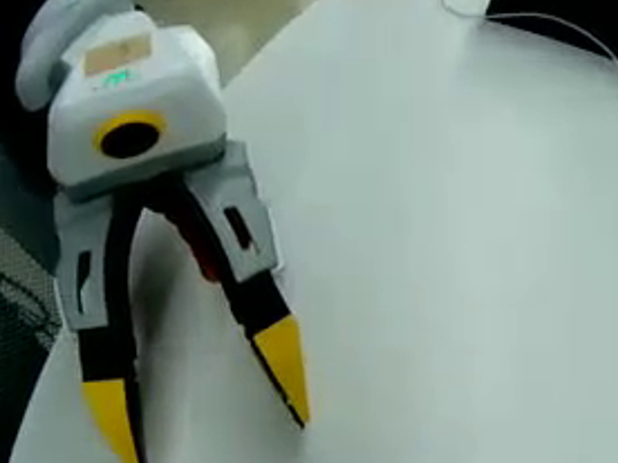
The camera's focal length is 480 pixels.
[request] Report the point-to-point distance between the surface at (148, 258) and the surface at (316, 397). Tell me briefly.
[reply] Roughly 14.7 cm in a straight line.
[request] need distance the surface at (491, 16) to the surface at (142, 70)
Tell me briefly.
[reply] Approximately 45.3 cm.
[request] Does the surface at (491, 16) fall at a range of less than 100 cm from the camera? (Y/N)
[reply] Y
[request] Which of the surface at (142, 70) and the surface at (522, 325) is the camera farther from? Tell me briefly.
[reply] My answer is the surface at (522, 325).
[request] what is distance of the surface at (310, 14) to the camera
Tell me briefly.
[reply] It's 50.5 cm away.
